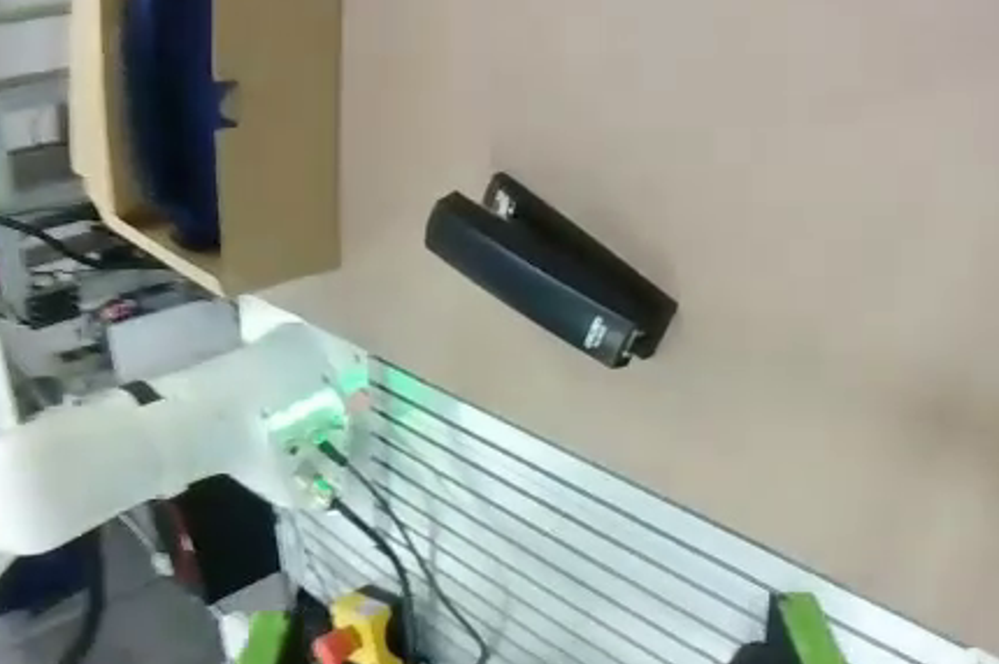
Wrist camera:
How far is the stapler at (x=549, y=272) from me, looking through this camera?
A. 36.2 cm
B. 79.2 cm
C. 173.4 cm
A
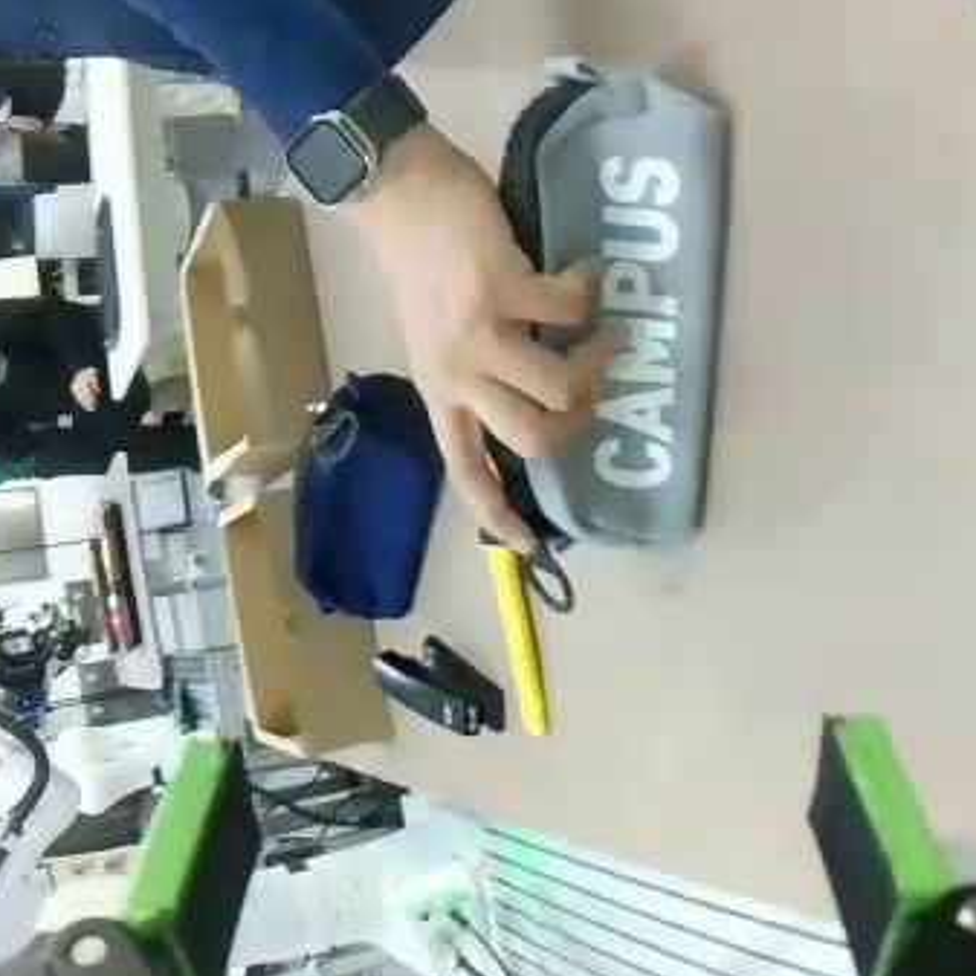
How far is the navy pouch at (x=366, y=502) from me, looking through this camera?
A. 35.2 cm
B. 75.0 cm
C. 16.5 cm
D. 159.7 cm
B
